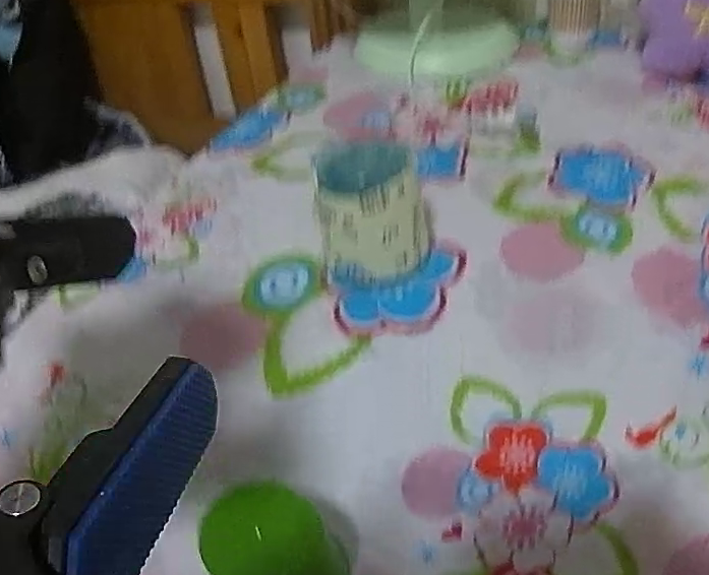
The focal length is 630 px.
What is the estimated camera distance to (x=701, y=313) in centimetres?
31.6

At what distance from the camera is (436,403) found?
0.310 m

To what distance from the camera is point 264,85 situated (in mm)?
853

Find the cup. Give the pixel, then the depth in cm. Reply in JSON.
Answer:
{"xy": [271, 551], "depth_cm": 21.8}

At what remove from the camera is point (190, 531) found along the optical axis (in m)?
0.275

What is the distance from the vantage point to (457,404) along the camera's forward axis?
1.009ft

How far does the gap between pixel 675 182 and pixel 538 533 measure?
286 millimetres

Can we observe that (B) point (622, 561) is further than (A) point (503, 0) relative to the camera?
No

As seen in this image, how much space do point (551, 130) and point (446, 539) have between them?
13.58 inches

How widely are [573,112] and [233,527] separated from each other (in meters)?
0.427

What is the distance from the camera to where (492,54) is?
57.8 cm

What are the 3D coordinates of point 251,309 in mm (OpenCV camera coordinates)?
(-62, 14, 377)

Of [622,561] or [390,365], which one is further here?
[390,365]

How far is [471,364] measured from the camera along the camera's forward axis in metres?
0.324

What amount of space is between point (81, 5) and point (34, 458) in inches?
33.75

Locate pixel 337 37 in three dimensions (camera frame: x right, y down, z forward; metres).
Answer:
(-0.028, -0.304, 0.728)

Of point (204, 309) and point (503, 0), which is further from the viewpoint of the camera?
point (503, 0)

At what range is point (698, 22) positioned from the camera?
18.23 inches
